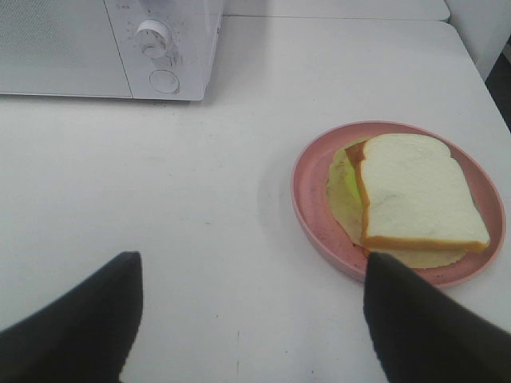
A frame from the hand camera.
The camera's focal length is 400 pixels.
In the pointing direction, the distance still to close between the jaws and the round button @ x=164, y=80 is 40.6 centimeters.
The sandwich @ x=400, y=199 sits 29.2 centimeters from the gripper's fingertips.
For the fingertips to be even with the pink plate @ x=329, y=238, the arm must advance 24.9 centimeters.
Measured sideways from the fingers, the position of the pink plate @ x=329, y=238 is 7.9 centimeters right.
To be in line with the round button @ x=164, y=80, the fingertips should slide 10.5 centimeters left.
